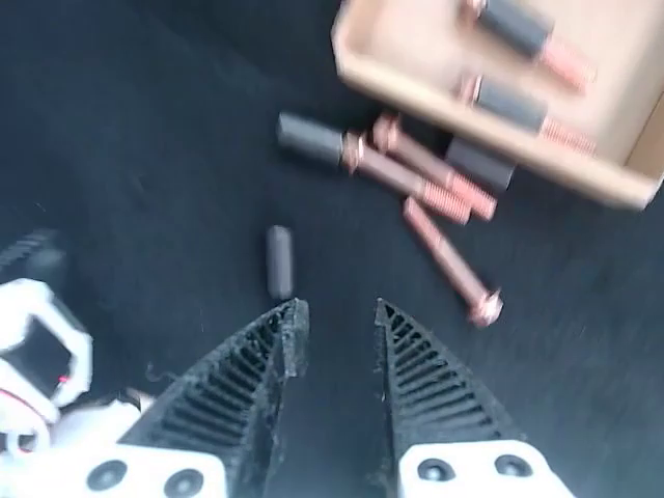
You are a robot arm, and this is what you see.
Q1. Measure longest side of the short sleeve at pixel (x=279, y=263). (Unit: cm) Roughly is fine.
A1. Somewhere around 4 cm.

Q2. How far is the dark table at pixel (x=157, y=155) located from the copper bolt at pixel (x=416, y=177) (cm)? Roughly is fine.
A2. About 15 cm.

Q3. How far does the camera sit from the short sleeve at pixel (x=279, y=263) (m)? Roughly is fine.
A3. Depth: 0.26 m.

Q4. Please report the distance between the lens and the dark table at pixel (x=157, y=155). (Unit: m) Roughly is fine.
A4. Depth: 0.27 m.

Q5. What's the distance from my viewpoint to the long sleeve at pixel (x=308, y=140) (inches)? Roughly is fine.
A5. I'd estimate 10 in.

